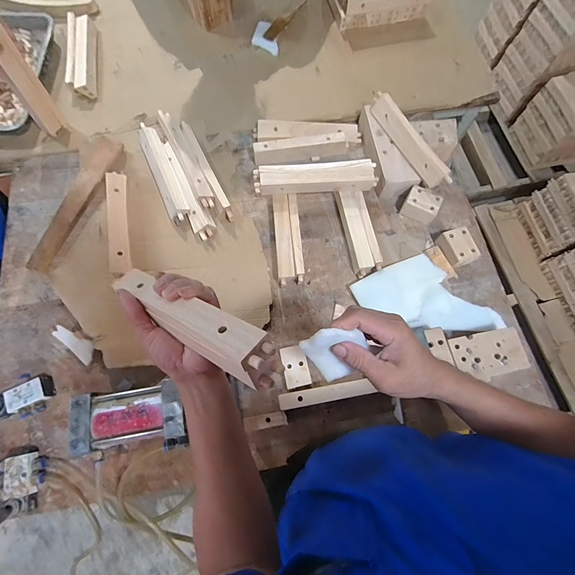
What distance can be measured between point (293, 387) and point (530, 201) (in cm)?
150.9

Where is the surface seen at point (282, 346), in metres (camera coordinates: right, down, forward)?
(-0.011, 0.121, 0.681)

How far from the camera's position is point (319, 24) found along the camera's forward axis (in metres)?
0.99

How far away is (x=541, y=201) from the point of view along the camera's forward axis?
57.01 inches

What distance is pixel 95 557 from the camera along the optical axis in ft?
4.11

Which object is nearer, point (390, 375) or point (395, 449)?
point (390, 375)

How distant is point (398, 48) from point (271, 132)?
1.704 feet

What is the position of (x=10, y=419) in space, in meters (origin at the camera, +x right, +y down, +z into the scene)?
(-0.521, 0.247, 0.622)

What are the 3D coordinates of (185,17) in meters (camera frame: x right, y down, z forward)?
(-0.305, -0.811, 0.996)

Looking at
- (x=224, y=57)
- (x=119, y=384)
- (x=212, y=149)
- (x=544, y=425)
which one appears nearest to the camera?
(x=544, y=425)

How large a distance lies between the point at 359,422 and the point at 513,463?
1.088 feet

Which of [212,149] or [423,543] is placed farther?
[212,149]

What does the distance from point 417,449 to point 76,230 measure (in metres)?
0.79

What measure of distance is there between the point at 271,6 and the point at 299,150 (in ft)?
1.87

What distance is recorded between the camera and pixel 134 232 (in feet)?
2.41

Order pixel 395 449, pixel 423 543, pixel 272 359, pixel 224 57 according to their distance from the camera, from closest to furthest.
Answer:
pixel 423 543 < pixel 272 359 < pixel 395 449 < pixel 224 57

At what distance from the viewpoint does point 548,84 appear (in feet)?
5.04

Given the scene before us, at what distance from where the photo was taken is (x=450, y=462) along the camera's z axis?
1.202ft

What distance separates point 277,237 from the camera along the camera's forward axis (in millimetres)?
720

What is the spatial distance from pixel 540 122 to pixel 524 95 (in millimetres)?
170

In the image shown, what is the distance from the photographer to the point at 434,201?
0.74m

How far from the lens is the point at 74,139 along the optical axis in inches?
32.66
